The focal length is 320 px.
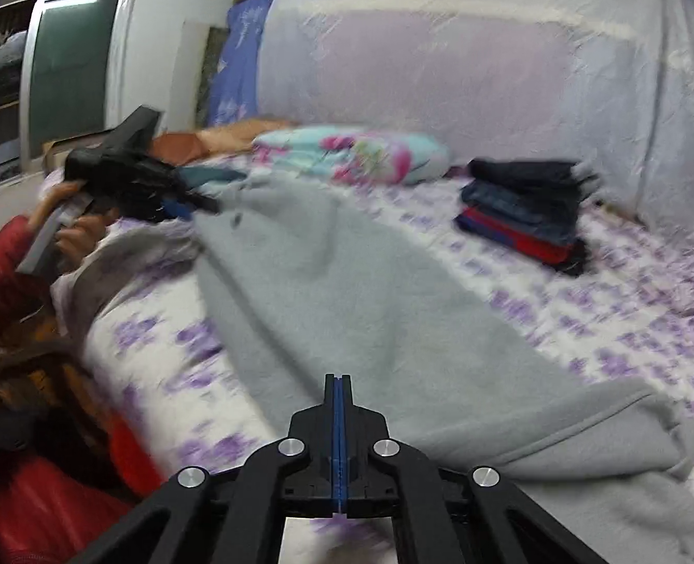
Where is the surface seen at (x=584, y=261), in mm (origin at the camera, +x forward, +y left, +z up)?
(537, -501, 53)

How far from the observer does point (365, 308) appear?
227 millimetres

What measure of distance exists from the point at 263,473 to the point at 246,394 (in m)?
0.13

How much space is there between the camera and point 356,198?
630 millimetres

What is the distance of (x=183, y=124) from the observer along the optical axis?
1590mm

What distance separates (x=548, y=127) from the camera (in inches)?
26.85

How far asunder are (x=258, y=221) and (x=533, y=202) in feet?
1.50

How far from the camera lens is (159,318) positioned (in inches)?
9.42

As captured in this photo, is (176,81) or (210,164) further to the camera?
(176,81)

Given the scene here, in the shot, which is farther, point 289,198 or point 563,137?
point 563,137

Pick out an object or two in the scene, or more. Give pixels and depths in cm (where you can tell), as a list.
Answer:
- rolled pastel quilt [350, 153]: 67.8 cm
- floral bed [646, 303]

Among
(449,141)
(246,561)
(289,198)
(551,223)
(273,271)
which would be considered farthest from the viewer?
(449,141)

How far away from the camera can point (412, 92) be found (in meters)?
0.92

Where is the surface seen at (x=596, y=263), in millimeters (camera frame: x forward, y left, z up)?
(529, -532, 51)

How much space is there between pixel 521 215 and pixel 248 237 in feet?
1.50

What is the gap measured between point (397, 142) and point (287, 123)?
55.6 centimetres

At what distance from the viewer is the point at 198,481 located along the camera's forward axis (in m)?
0.06

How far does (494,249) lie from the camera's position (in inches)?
19.65
